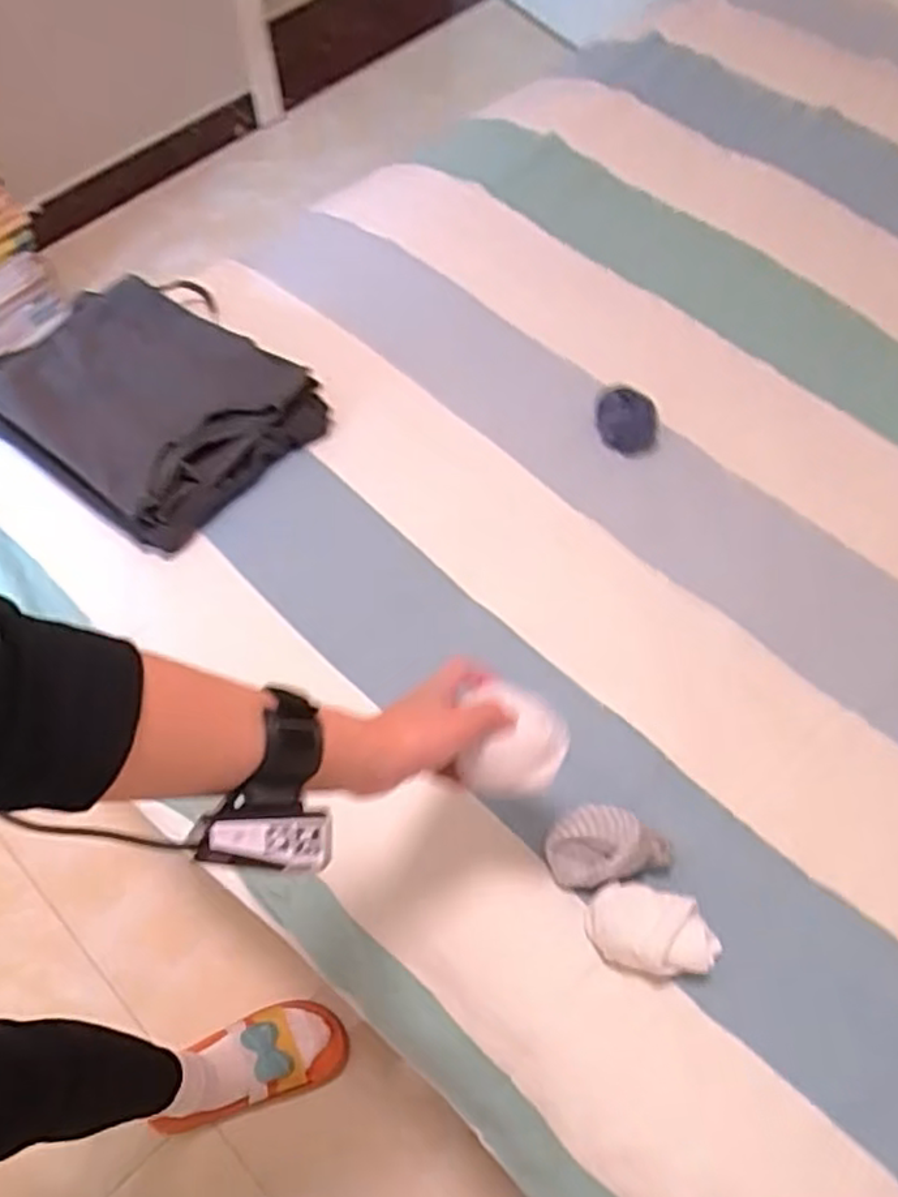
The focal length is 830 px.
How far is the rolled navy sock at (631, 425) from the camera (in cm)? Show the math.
Endpoints: (627, 386), (627, 458)
True size ≈ 7.5 cm
Size in pixels = 458 - 386 = 72 px
Distance = focal length · true size / size in pixels = 830 · 7.5 / 72 = 86.5 cm
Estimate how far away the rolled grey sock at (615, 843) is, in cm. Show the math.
Endpoints: (544, 849), (670, 849)
True size ≈ 9.9 cm
Size in pixels = 670 - 544 = 126 px
Distance = focal length · true size / size in pixels = 830 · 9.9 / 126 = 65.2 cm
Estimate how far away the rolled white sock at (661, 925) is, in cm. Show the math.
Endpoints: (584, 914), (721, 952)
True size ≈ 10.7 cm
Size in pixels = √((721 - 584)² + (952 - 914)²) = 142 px
Distance = focal length · true size / size in pixels = 830 · 10.7 / 142 = 62.5 cm
